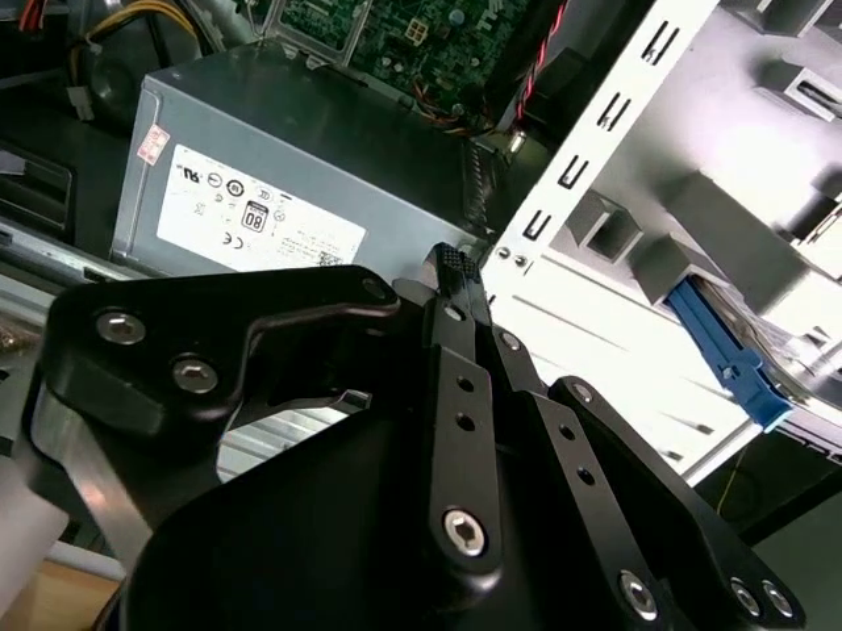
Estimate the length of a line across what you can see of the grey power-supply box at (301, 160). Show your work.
Actual span ≈ 15.6 cm
Edges: (129, 157), (464, 163)
Span in the image = √((464 − 129)² + (163 − 157)²) = 335 px
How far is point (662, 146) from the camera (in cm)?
33.0
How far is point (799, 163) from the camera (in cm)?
32.9
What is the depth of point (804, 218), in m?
0.35
